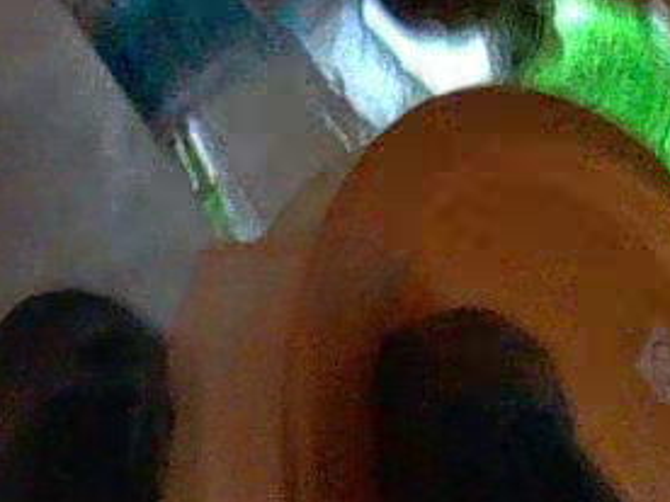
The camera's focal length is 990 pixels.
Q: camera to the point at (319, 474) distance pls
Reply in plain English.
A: As far as I can tell, the point at (319, 474) is 8.3 cm from the camera.
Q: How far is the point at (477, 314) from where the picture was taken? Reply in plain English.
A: The z-distance from the camera to the point at (477, 314) is 9.5 cm.
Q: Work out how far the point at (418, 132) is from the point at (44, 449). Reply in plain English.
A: The 3D distance between the point at (418, 132) and the point at (44, 449) comes to 5.9 cm.
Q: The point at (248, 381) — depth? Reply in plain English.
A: The range from the camera to the point at (248, 381) is 8.7 cm.
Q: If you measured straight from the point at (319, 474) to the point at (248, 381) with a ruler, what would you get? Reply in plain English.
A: Between the point at (319, 474) and the point at (248, 381), the distance is 1.1 cm.
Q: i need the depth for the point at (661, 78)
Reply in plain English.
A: The point at (661, 78) is at a depth of 36.0 cm.
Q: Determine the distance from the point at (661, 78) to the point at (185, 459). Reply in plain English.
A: The real-world distance between the point at (661, 78) and the point at (185, 459) is approximately 30.8 cm.
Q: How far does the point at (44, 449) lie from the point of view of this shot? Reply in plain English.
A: Measured from the camera, the point at (44, 449) is 7.0 cm away.
